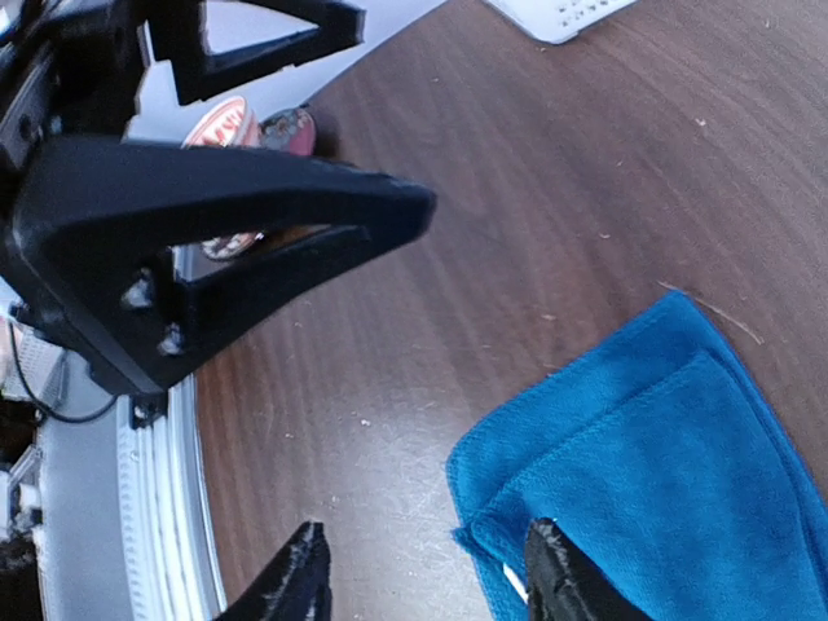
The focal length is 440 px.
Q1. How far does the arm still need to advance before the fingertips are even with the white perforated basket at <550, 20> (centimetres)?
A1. About 22.6 centimetres, forward only.

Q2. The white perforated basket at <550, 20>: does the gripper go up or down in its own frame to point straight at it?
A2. It's up.

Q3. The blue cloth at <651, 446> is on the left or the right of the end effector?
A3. Right, as far as I can tell.

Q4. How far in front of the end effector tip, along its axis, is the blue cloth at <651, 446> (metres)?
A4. About 0.054 metres.

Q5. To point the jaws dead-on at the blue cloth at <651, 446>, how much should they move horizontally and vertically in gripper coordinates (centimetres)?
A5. Move 8.9 centimetres right and 2.4 centimetres down.

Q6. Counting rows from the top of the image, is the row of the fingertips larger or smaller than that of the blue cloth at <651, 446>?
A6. The row number is larger for the fingertips.

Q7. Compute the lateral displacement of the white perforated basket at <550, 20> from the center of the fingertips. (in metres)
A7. 0.082 metres right or so.

